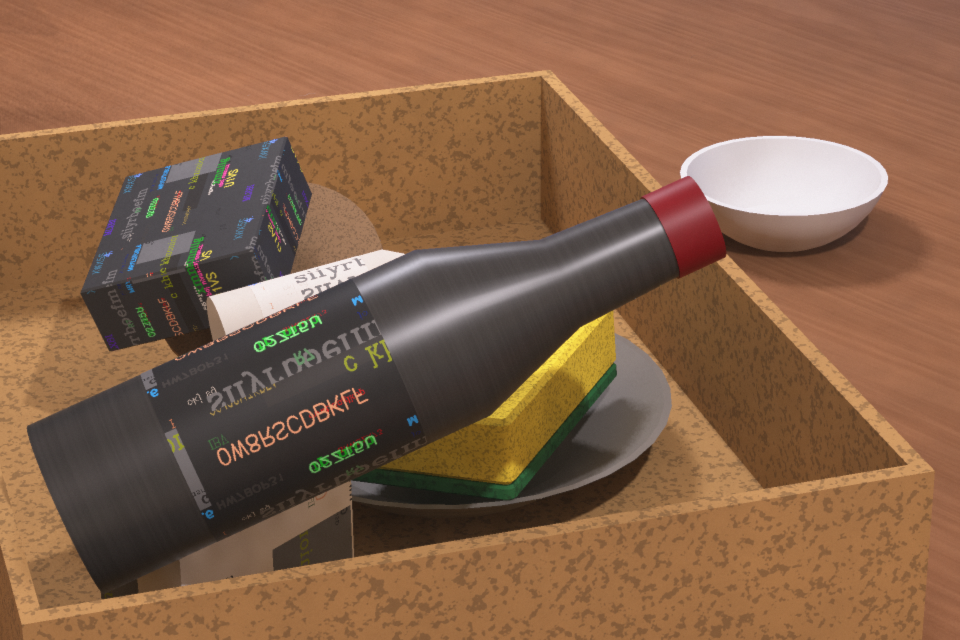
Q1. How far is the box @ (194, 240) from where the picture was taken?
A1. 96.7 centimeters

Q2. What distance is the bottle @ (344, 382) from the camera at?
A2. 80.3 centimeters

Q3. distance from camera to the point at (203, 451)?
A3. 79.9 centimeters

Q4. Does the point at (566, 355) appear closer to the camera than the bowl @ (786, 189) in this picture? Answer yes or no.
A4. yes

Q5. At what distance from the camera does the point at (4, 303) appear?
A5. 112.9 centimeters

